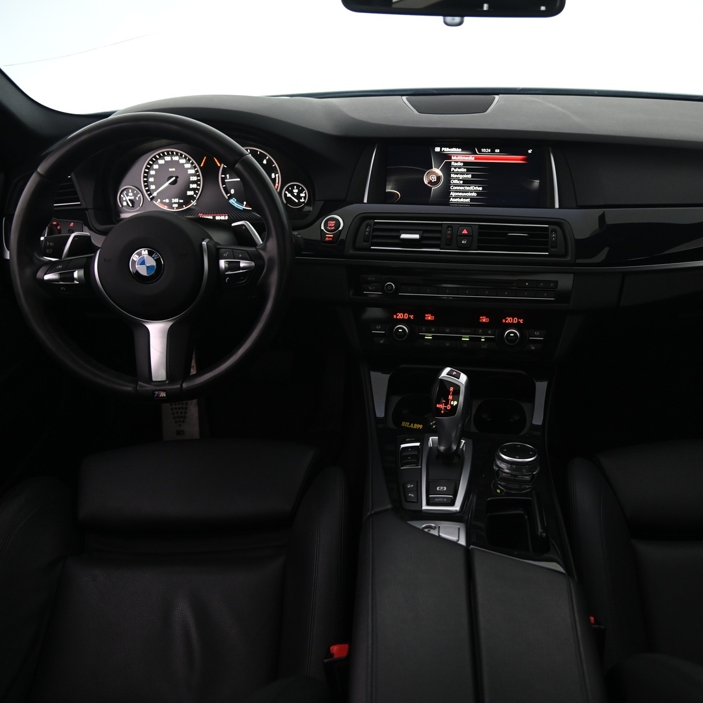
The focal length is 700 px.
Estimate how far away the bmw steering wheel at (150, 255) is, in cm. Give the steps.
Edges: (150, 111), (152, 399)
True size ≈ 38.9 cm
Size in pixels = √((152 - 150)² + (399 - 111)²) = 288 px
Distance = focal length × true size / size in pixels = 700 × 38.9 / 288 = 94.5 cm
